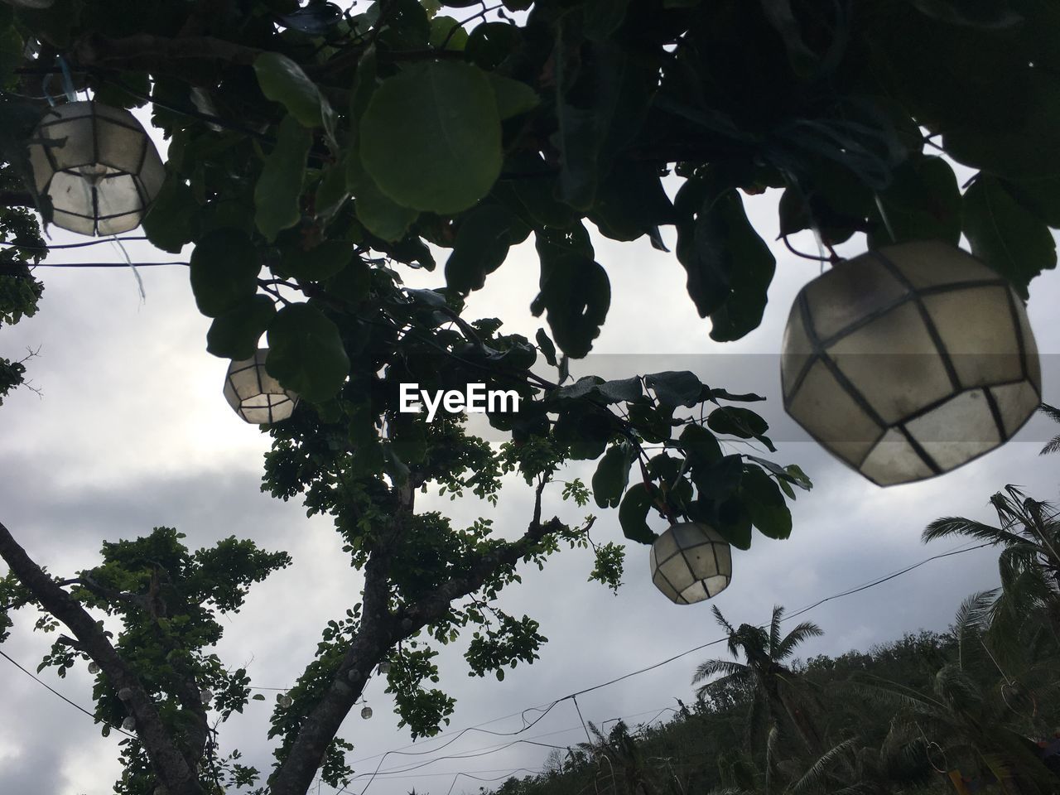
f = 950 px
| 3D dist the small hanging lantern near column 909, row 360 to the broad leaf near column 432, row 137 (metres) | 0.394 |
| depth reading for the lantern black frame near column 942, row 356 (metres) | 0.723 |
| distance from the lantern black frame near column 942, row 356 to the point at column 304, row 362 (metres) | 0.665 |
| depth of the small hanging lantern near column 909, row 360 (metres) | 0.726 |
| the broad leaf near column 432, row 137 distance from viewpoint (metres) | 0.654 |
